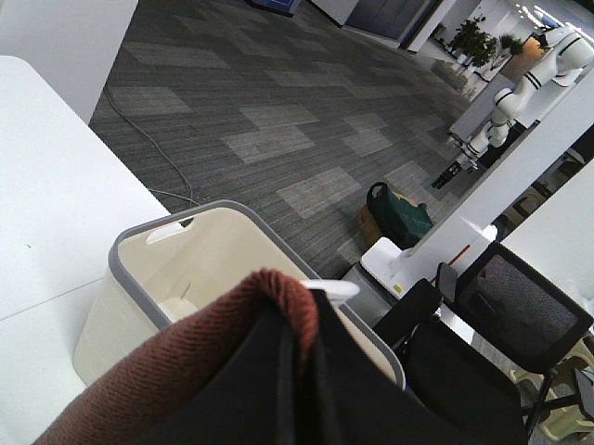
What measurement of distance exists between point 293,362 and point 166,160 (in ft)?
7.817

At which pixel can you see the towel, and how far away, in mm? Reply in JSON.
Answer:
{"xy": [186, 362], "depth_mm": 111}

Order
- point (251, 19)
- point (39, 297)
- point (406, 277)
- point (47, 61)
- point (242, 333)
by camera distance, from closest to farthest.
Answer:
point (242, 333), point (39, 297), point (47, 61), point (406, 277), point (251, 19)

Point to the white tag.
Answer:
(328, 290)

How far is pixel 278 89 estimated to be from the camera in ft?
13.166

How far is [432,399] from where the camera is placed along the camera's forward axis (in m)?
1.357

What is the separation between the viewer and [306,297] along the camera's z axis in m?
0.107

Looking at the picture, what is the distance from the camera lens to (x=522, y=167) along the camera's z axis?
181.4cm

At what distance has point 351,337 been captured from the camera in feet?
0.302

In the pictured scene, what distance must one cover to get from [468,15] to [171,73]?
18.644ft

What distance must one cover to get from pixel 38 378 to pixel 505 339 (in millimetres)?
1468

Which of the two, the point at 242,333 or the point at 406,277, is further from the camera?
the point at 406,277

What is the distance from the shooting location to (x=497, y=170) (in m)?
1.858

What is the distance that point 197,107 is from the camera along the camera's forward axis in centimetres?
298.1

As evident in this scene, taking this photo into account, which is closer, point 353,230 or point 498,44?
point 353,230

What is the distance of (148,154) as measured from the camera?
2.336m

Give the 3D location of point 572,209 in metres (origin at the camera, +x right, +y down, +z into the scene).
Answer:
(1.813, 0.053, 3.030)

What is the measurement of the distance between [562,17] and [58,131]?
6934mm

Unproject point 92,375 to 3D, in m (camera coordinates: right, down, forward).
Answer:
(-0.252, 0.215, 0.574)
